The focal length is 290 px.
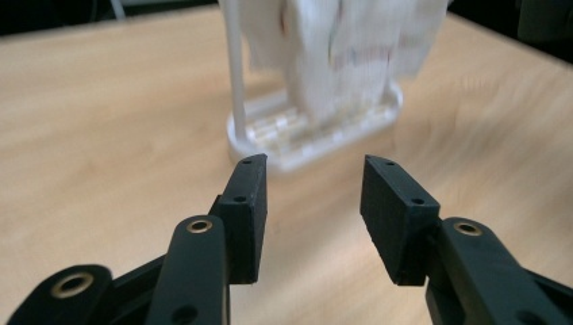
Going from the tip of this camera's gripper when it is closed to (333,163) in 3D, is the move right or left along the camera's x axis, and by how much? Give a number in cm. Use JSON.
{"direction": "right", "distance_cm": 2.6}

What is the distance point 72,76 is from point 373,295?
32.8 cm

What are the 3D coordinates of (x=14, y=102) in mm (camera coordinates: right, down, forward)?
(-239, -53, 255)

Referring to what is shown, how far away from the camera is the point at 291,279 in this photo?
0.167 metres

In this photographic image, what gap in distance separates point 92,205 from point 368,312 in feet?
0.598

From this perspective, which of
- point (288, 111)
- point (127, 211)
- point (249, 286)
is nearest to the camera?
point (249, 286)

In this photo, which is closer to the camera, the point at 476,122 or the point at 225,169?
the point at 225,169

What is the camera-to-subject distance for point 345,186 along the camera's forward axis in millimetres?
215

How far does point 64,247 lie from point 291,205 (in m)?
0.139

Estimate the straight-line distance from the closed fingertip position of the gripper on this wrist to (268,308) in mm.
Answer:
90

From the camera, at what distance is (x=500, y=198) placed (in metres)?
0.218

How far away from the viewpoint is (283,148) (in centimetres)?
21.5

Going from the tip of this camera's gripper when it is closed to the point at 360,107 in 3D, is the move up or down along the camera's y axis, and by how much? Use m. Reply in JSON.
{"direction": "up", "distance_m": 0.048}

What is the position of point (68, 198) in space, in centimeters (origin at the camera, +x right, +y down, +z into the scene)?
(-14.5, 2.4, 19.3)

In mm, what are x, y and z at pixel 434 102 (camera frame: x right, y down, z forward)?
(149, -61, 295)

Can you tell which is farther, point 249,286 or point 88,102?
point 88,102

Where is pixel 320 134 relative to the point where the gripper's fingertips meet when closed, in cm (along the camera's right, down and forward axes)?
(1.7, -2.4, 12.1)

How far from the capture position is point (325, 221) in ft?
0.637

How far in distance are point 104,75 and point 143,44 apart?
7.1cm

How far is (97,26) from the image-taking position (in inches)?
14.14

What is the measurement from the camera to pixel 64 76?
0.285m

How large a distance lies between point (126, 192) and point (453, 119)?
0.286 metres

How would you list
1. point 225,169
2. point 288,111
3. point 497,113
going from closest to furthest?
point 225,169 → point 288,111 → point 497,113

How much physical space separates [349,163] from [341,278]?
0.092 metres

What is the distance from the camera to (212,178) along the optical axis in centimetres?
21.2

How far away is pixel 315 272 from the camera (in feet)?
0.561

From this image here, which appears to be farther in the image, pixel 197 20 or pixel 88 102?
pixel 197 20
